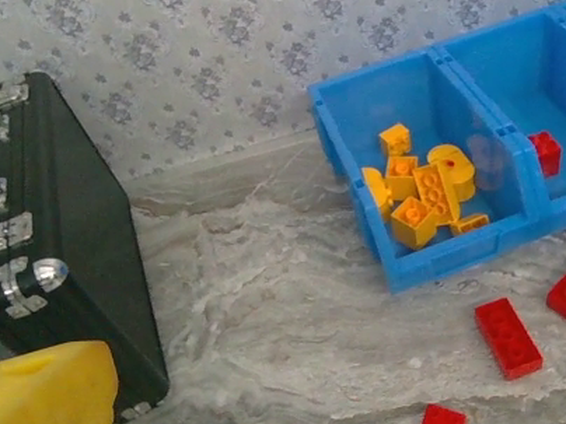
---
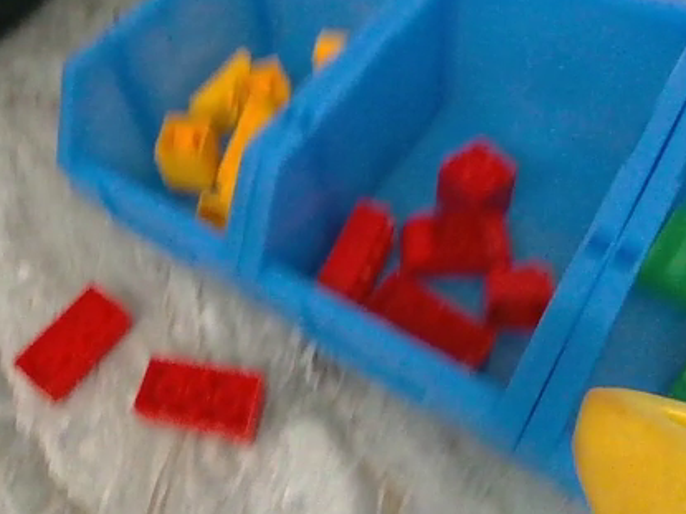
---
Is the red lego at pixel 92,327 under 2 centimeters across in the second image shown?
no

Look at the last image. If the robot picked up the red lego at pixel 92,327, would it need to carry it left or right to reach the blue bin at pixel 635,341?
right

